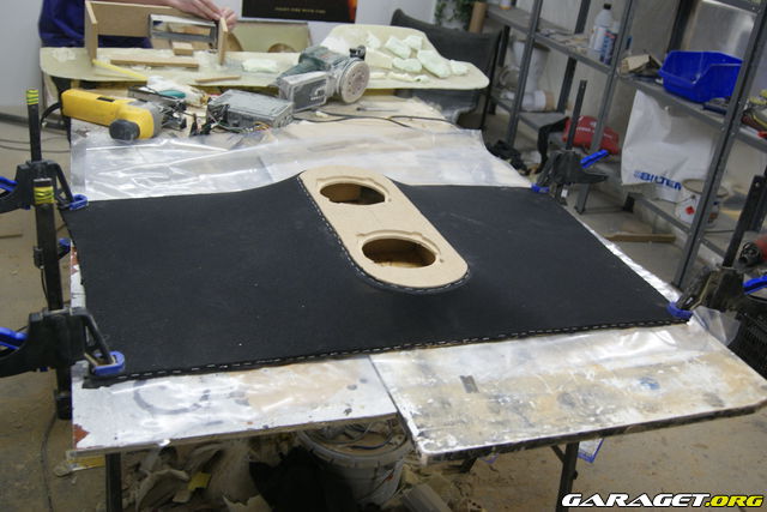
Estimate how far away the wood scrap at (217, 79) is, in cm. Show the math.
Opposite edges: (194, 81), (240, 77)
True size parallel to the image plane ≈ 12.4 cm
Apparent size = √((240 − 194)² + (81 − 77)²) = 46 px
Focal length ≈ 770 px
Distance from the camera = focal length × true size / apparent size = 770 × 12.4 / 46 = 207.6 cm
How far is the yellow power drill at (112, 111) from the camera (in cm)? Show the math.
Opposite edges: (61, 108), (162, 126)
True size parallel to the image plane ≈ 24.6 cm
Apparent size = √((162 − 61)² + (126 − 108)²) = 103 px
Distance from the camera = focal length × true size / apparent size = 770 × 24.6 / 103 = 183.9 cm
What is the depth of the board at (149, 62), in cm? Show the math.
Opposite edges: (109, 60), (198, 63)
True size parallel to the image plane ≈ 24.7 cm
Apparent size = √((198 − 109)² + (63 − 60)²) = 89 px
Distance from the camera = focal length × true size / apparent size = 770 × 24.7 / 89 = 213.7 cm
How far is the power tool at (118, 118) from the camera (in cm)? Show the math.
Opposite edges: (61, 107), (162, 126)
True size parallel to the image plane ≈ 24.6 cm
Apparent size = √((162 − 61)² + (126 − 107)²) = 103 px
Distance from the camera = focal length × true size / apparent size = 770 × 24.6 / 103 = 183.9 cm
